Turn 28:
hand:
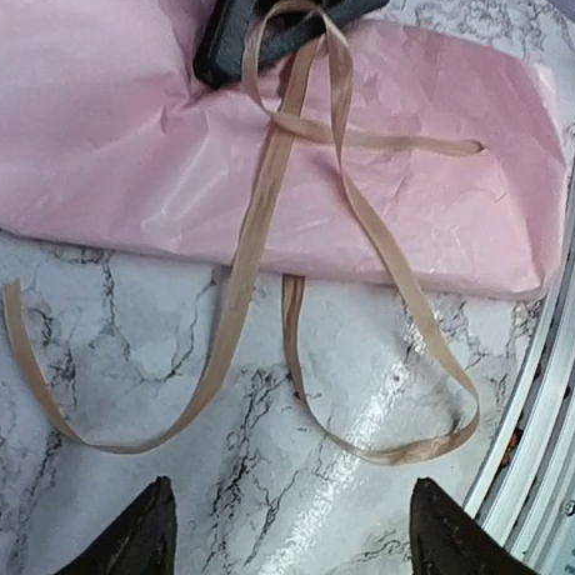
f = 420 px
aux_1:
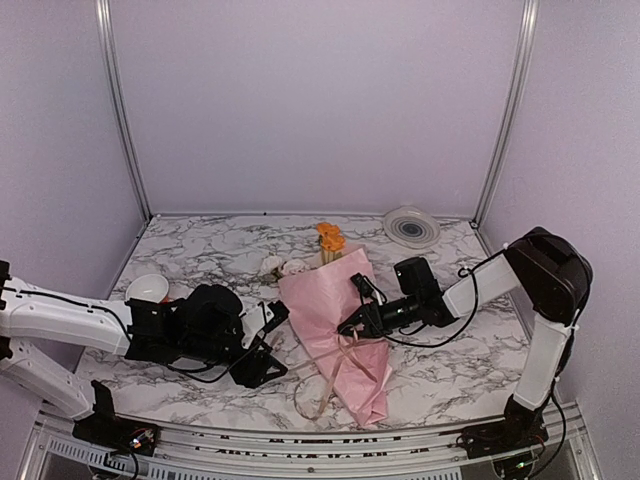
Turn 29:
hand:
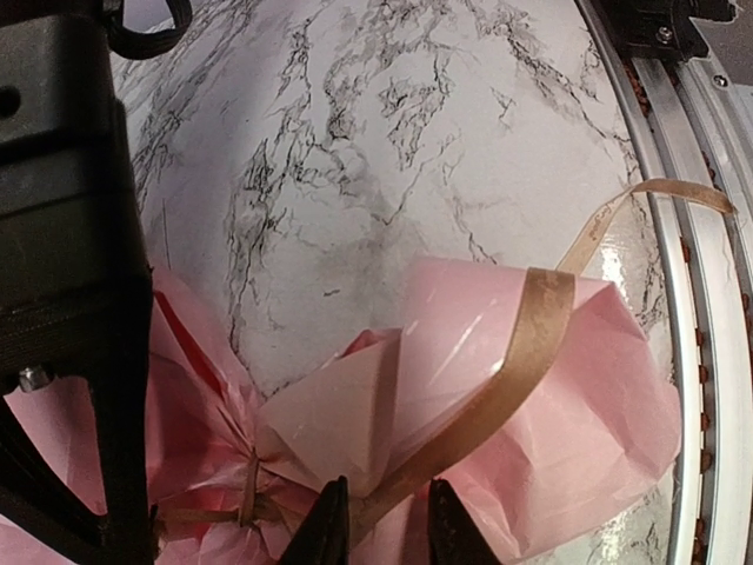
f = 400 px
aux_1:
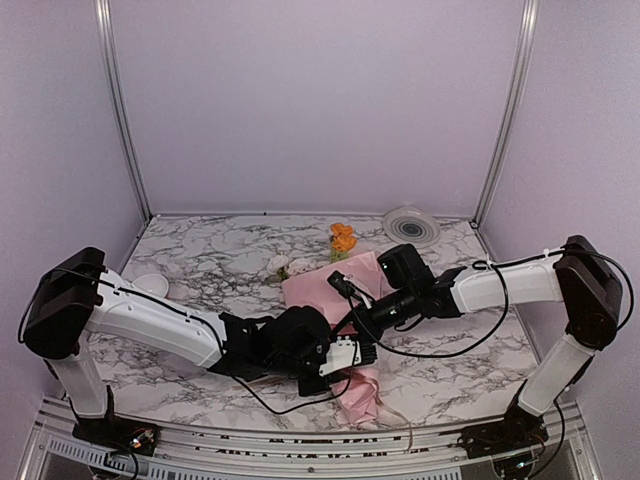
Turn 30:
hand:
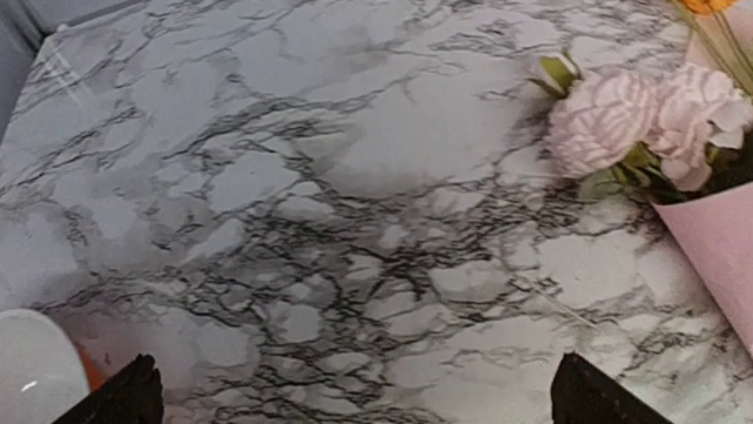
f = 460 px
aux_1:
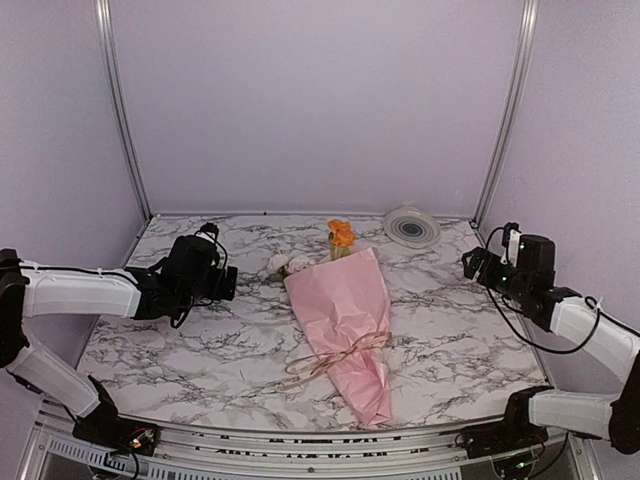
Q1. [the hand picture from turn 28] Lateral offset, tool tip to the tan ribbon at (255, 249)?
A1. Estimate: 1.5 centimeters to the left.

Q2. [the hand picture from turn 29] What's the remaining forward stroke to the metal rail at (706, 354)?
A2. 4.5 centimeters from the fingertips.

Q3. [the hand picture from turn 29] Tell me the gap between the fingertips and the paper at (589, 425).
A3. Distance is 5.5 centimeters.

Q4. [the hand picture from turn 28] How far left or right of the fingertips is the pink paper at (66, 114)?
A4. Around 9.6 centimeters to the left.

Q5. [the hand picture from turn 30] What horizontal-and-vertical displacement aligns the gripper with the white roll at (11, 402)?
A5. The move is 18.9 centimeters to the left and 11.7 centimeters down.

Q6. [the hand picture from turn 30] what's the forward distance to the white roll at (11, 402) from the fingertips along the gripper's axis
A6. 4.5 centimeters along the approach axis.

